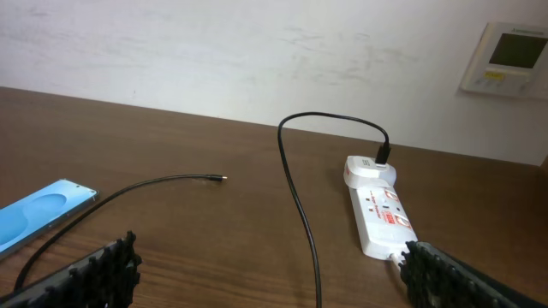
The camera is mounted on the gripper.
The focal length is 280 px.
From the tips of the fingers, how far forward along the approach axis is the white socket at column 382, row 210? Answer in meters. 0.23
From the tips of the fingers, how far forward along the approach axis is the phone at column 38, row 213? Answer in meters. 0.19
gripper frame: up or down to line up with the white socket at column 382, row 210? down
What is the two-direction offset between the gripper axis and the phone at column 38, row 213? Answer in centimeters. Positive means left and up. +27, -12
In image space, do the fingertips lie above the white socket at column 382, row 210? no
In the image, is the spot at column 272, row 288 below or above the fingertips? below
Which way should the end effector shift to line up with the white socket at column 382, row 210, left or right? right
